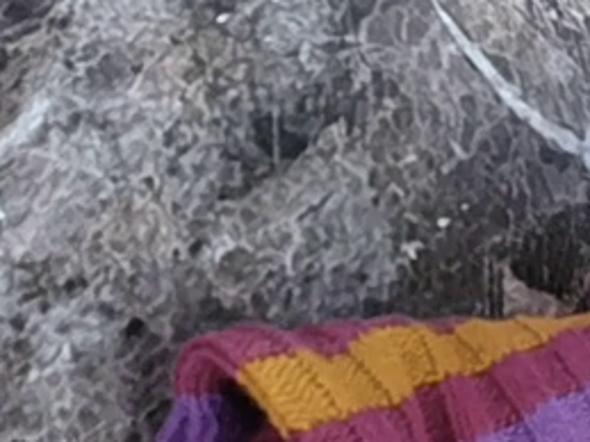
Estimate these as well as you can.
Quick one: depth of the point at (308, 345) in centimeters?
9.7 centimetres.
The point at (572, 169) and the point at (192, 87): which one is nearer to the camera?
The point at (192, 87).
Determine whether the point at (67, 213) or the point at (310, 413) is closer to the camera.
The point at (310, 413).
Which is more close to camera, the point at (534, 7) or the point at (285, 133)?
The point at (285, 133).
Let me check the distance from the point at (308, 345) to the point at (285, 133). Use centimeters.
4.6 centimetres.
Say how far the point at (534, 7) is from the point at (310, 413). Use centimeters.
11.5 centimetres.
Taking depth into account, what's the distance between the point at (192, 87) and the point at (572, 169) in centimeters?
8.2 centimetres.
